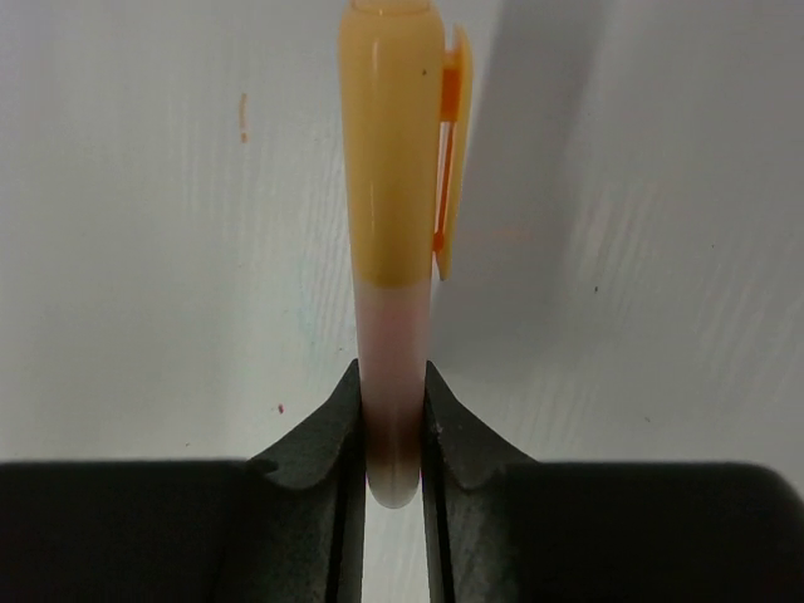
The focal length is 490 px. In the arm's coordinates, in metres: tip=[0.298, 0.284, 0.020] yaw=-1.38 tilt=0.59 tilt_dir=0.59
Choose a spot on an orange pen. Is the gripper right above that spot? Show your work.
Orange pen: at (406, 87)
Going straight down, the gripper lands at: (400, 358)
Offset right in the picture ~ 0.019 m
Offset up in the picture ~ 0.074 m
Picture right, in the arm's axes = (cos(yaw), sin(yaw)) = (cos(-1.38), sin(-1.38)) = (0.190, -0.982)
Picture up, in the arm's axes = (-sin(yaw), cos(yaw)) = (0.982, 0.190)
Move = offset right * picture right + offset up * picture up = 0.019 * (0.190, -0.982) + 0.074 * (0.982, 0.190) = (0.076, -0.005) m
Target = tip + move = (0.298, 0.284) + (0.076, -0.005) = (0.374, 0.279) m
Length of the move = sqrt(0.076**2 + (-0.005)**2) = 0.076 m
Lined up (within 0.02 m)? 0.076 >= 0.02, so no
